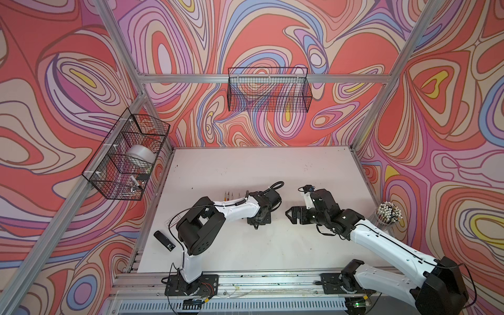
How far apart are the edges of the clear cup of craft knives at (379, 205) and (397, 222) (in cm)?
8.1
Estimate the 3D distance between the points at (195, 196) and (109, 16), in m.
0.77
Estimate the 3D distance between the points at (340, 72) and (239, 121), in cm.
57.4
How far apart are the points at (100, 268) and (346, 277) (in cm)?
87.2
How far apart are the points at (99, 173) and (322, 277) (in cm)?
89.9
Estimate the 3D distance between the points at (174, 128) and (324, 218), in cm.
96.7
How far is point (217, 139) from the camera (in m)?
1.22
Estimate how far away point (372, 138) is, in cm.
108.2
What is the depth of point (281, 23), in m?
0.77
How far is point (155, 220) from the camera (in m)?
0.94
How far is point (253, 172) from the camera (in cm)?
109.7
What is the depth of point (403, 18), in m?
0.76
